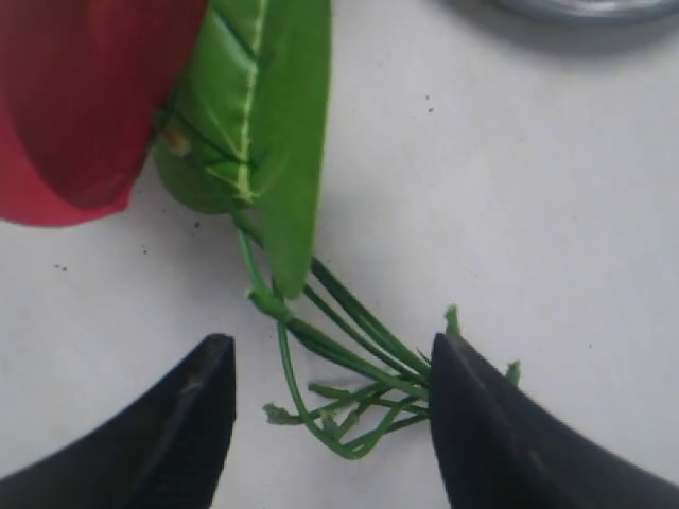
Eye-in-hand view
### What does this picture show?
Two dark gripper fingers are near the green stems of a plant with a leaf and a red part, lying on a pale surface with the edge of a shiny metal object at the top.

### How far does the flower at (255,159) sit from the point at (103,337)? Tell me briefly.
Close to 12.6 centimetres.

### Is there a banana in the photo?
No, there isn't.

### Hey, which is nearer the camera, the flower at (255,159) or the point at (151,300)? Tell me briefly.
Should be the flower at (255,159).

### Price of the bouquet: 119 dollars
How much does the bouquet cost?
The bouquet costs 119 dollars.

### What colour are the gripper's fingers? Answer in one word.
Black

